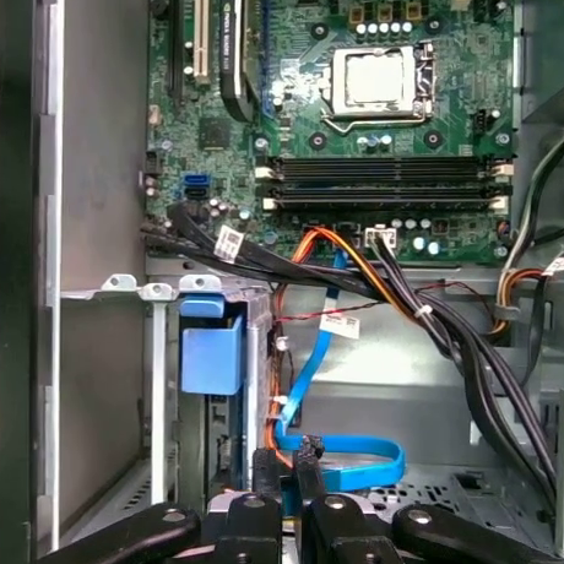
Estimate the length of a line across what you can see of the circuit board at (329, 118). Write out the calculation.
Real span ≈ 24.0 cm
Edge pixels: (148, 115), (511, 122)
Span in the image = √((511 - 148)² + (122 - 115)²) = 363 px
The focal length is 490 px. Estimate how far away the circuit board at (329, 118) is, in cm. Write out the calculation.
Distance from the camera = focal length · real span / span in the image = 490 · 24.0 / 363 = 32.4 cm
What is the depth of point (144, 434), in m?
0.35
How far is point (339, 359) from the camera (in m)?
0.34
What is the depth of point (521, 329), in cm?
28.4
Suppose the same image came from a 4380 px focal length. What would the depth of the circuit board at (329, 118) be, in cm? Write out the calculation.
Distance from the camera = focal length · real span / span in the image = 4380 · 24.0 / 363 = 289.6 cm
